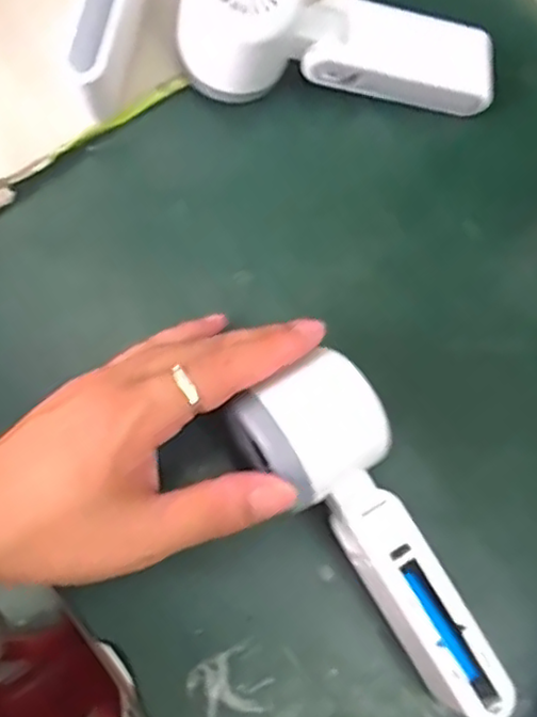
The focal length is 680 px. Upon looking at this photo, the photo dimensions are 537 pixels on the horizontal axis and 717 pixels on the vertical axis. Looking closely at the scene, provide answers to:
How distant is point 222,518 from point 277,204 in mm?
182

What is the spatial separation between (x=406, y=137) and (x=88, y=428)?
24.1 centimetres

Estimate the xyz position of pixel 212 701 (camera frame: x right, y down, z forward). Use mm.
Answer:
(-24, 149, 285)

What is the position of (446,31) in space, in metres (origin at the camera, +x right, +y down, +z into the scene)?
(0.096, -0.175, 0.387)

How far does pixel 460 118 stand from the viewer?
39.0cm

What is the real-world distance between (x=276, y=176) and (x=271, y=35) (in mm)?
66

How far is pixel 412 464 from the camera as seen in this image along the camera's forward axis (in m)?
0.340

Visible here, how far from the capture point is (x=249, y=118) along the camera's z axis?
14.98 inches

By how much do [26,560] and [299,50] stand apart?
28.5 centimetres

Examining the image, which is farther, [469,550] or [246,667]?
[469,550]

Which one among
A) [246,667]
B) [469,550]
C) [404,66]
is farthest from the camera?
[404,66]

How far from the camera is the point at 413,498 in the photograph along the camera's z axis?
334 mm

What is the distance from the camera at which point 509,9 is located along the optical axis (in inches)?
16.25

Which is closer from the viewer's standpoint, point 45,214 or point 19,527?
point 19,527

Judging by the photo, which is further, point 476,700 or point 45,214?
point 45,214

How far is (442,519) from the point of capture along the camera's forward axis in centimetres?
33.3

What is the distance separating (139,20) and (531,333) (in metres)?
0.269

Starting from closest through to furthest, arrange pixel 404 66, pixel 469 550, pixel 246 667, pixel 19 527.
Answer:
pixel 19 527, pixel 246 667, pixel 469 550, pixel 404 66

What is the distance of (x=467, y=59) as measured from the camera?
0.385 m

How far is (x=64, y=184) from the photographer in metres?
0.360

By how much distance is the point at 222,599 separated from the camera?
30.2cm

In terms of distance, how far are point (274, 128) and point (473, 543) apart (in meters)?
0.239

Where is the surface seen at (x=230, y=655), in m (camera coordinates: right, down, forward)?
(-0.017, 0.132, 0.293)
